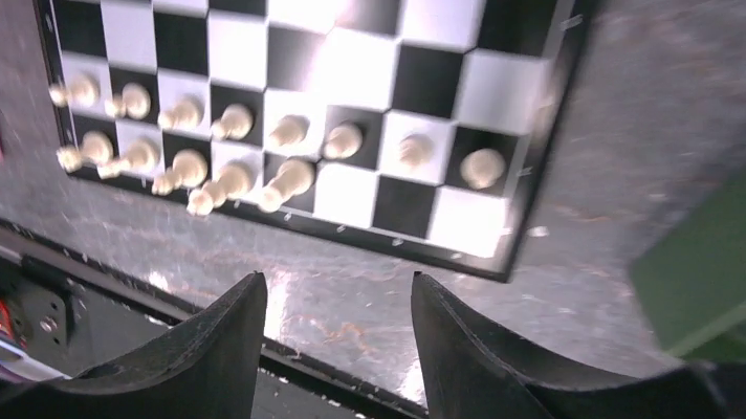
If only the right half of the picture were kept, would the cream-white rook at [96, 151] be cropped out? -> Yes.
Does dragging the cream-white rook leftward take it away from the middle of the image? -> Yes.
